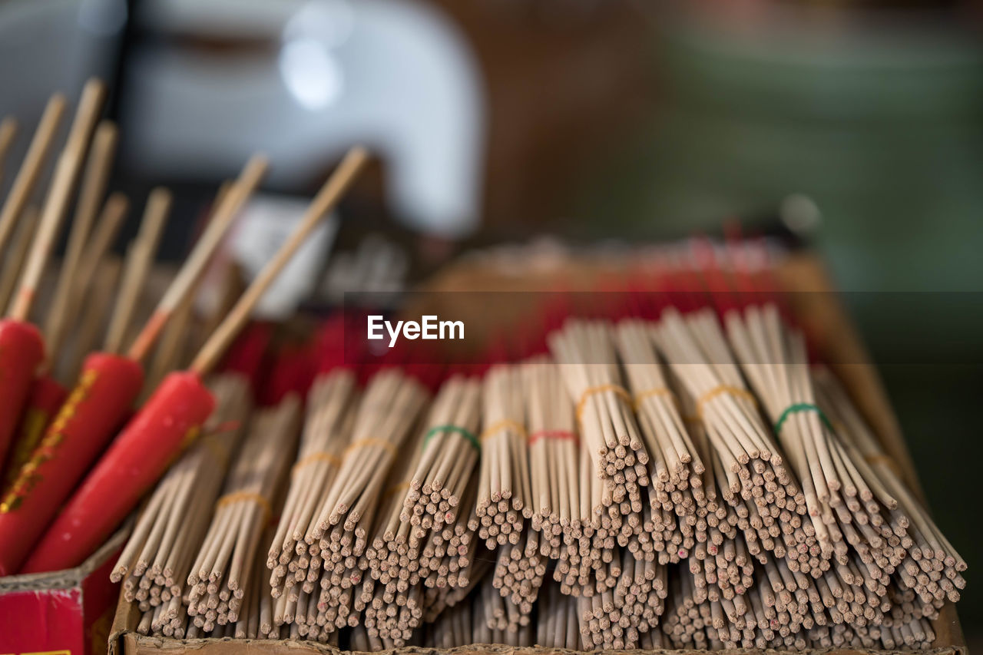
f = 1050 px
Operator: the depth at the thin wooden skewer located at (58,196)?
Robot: 0.309 m
